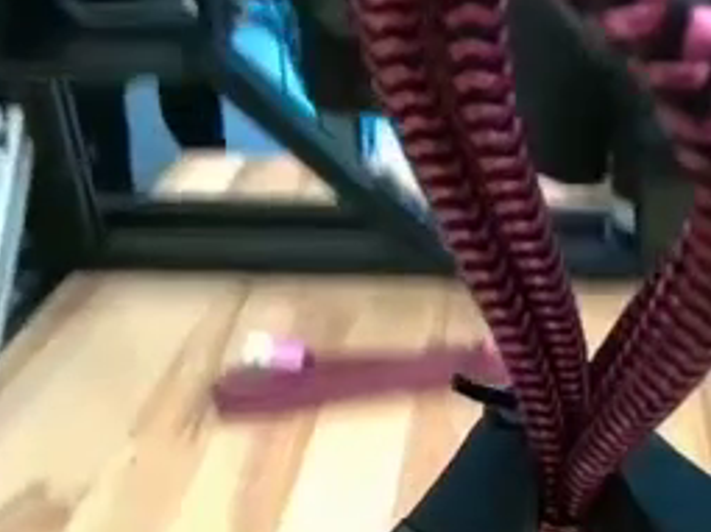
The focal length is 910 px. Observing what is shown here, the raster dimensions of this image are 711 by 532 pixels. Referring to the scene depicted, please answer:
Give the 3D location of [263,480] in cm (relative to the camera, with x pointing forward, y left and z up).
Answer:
(40.5, 3.9, -9.4)

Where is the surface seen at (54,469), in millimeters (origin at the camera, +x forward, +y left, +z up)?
(426, 133, -92)

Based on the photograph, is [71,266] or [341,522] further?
[71,266]

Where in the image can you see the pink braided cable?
[578,221]

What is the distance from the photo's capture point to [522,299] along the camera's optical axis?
8.0 centimetres

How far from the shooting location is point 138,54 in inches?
5.78

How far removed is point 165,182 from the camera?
0.678 m

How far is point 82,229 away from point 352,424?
234mm

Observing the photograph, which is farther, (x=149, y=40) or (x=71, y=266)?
(x=71, y=266)

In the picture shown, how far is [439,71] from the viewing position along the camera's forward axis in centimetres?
6.8

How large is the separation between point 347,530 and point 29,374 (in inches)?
8.32

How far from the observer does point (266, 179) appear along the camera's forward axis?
66.6 centimetres

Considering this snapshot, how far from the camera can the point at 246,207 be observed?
610mm

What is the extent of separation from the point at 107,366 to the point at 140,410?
4.9 centimetres

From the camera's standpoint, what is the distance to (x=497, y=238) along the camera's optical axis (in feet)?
0.255

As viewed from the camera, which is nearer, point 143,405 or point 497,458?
point 497,458

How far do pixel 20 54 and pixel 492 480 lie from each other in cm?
10.2

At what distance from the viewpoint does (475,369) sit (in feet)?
1.495
